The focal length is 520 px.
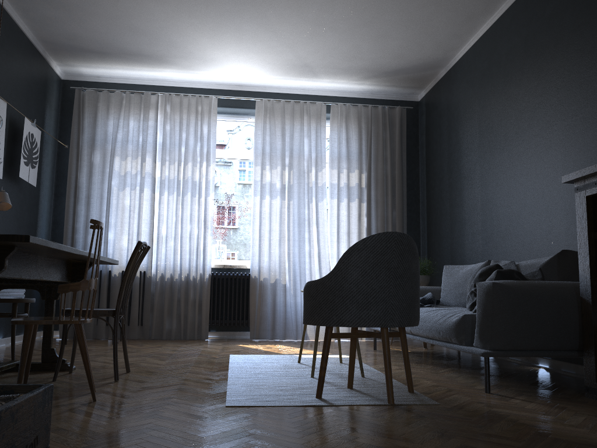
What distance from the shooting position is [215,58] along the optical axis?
18.1ft

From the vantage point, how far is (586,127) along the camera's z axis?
11.0ft

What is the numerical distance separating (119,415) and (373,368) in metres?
1.97

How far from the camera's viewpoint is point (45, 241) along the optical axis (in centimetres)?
223

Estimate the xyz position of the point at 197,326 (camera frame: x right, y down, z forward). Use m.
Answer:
(-1.11, 1.03, 5.65)

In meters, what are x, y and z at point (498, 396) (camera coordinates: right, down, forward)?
(1.02, 0.84, 2.64)

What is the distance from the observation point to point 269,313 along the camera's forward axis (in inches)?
226

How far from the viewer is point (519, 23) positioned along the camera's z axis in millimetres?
4209

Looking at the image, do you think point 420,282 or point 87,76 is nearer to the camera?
point 420,282

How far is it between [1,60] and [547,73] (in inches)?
176

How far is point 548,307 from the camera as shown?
8.99 ft

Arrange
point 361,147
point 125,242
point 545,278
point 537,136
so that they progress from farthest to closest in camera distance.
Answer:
point 361,147 > point 125,242 > point 537,136 > point 545,278

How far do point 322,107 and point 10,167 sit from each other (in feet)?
11.0

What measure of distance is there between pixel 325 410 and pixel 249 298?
11.8 feet

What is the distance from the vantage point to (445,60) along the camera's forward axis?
5507mm

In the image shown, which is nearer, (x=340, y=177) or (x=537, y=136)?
(x=537, y=136)

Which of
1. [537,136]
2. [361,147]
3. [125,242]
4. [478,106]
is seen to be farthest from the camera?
[361,147]

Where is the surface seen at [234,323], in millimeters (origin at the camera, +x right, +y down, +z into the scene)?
(-722, 1022, 5796)

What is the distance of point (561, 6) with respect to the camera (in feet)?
12.0

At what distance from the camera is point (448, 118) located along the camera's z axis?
557cm

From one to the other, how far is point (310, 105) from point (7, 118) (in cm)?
317

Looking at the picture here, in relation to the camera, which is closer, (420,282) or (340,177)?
(420,282)

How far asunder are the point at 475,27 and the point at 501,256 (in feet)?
7.09
